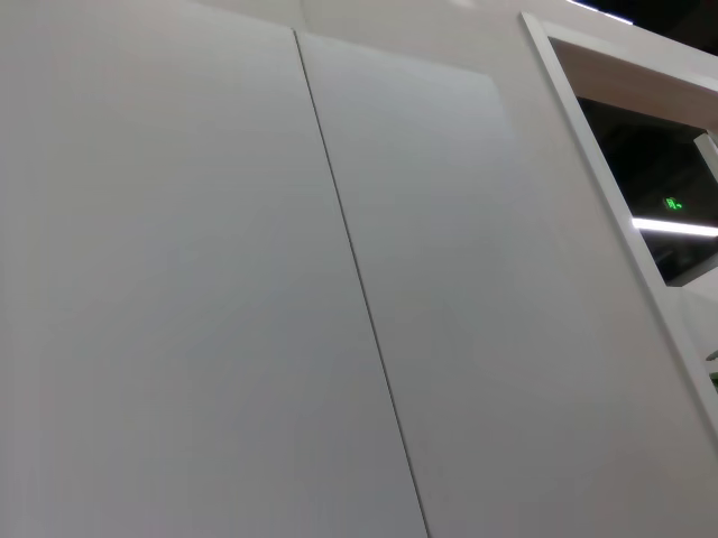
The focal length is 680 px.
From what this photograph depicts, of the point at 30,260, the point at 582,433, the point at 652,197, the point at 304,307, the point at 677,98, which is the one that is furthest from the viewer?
the point at 652,197

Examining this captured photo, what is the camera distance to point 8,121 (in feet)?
2.143

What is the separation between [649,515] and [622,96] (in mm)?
1133

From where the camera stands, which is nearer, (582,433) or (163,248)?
(163,248)

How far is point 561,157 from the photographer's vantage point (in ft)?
4.018

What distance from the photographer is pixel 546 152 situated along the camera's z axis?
1.203m

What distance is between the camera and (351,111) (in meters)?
0.951

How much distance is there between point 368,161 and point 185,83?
25.5 centimetres

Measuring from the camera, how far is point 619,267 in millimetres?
1155

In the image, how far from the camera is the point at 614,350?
102.8 centimetres

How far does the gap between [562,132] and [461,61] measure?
242 millimetres

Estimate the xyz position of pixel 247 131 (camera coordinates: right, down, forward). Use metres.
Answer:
(-0.144, -0.167, 0.819)

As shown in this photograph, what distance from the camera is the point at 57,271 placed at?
0.610 m

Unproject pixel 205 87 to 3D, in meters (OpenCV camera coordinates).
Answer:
(-0.192, -0.219, 0.816)

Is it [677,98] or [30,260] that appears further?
[677,98]

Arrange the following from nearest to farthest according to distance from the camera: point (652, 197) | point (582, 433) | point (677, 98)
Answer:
point (582, 433) → point (677, 98) → point (652, 197)

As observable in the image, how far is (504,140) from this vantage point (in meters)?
1.139

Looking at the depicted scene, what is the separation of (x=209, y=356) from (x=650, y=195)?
4966 mm

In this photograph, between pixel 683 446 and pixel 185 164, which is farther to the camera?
pixel 683 446

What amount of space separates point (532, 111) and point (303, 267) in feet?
2.205

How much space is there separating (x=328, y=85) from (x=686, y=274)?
4.877 metres

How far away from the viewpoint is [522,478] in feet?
2.629

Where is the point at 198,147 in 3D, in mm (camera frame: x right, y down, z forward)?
(-189, -139, 766)
